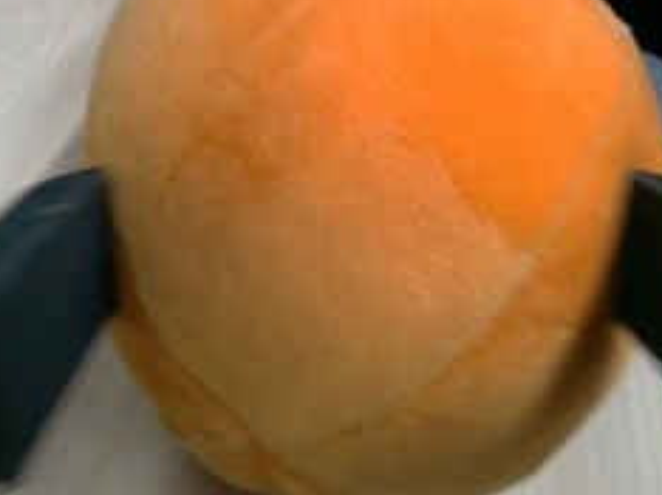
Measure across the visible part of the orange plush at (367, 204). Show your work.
Actual size ≈ 7.6 cm
Endpoints: (89, 145), (609, 257)
Size in the image = √((609 - 89)² + (257 - 145)²) = 532 px
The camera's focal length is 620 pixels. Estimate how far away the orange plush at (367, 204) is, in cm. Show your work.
Distance from the camera = focal length × actual size / size in the image = 620 × 7.6 / 532 = 8.9 cm
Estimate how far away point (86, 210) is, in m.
0.079
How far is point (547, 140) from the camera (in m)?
0.080
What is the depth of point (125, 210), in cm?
8.5
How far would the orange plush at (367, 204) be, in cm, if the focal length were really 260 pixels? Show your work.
Distance from the camera = focal length × actual size / size in the image = 260 × 7.6 / 532 = 3.7 cm
